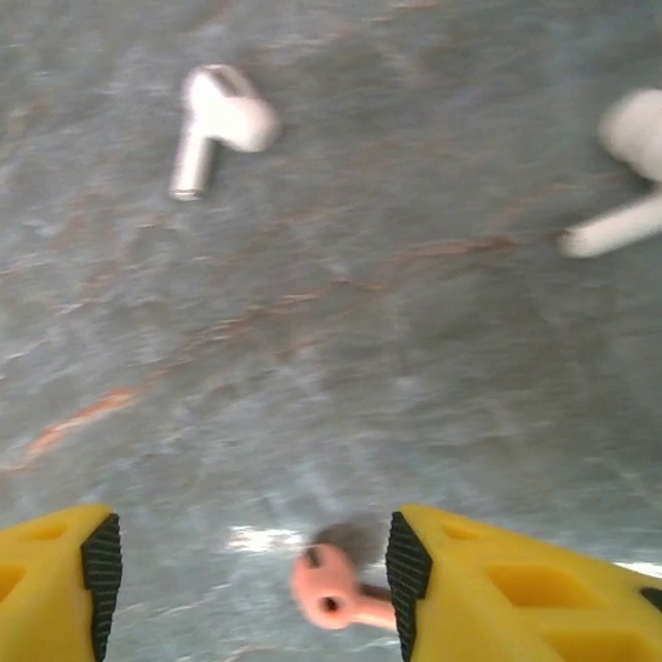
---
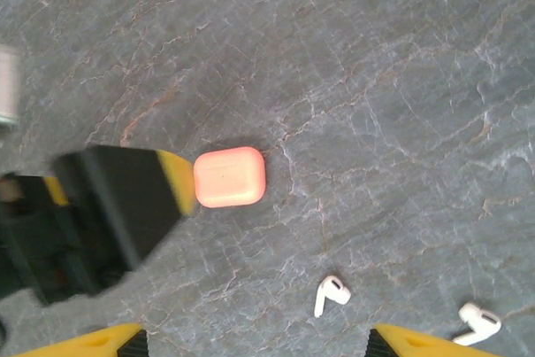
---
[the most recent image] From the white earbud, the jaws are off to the left as seen in the photo.
